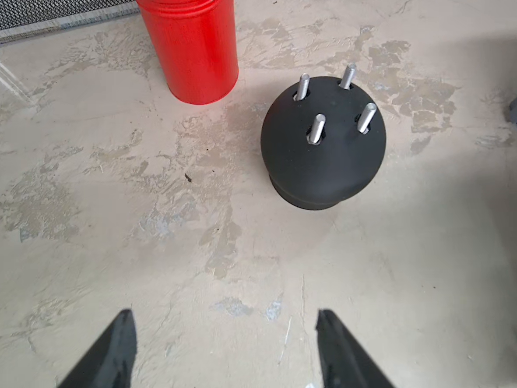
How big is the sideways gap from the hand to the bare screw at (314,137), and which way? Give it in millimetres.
Right 68 mm.
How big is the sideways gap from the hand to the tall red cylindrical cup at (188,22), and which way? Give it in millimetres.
Left 40 mm.
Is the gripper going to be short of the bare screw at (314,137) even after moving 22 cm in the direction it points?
No.
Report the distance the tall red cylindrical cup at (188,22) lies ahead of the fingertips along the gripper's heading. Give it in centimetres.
25.9 cm.
